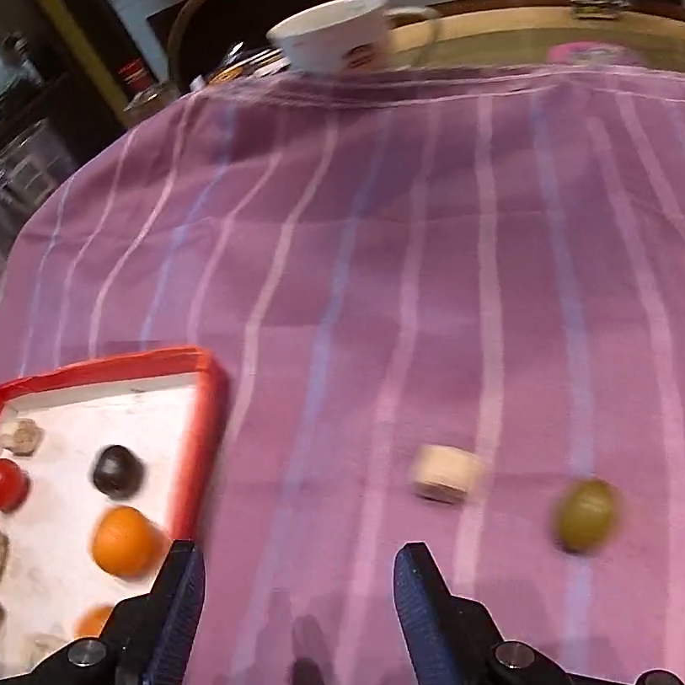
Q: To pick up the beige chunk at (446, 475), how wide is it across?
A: 2.6 cm
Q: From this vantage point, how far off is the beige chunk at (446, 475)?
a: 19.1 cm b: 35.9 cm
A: a
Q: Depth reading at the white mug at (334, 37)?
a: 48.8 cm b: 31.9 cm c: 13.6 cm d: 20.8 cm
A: b
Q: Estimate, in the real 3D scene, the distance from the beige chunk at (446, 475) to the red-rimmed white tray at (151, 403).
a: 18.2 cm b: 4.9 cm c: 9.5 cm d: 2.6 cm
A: a
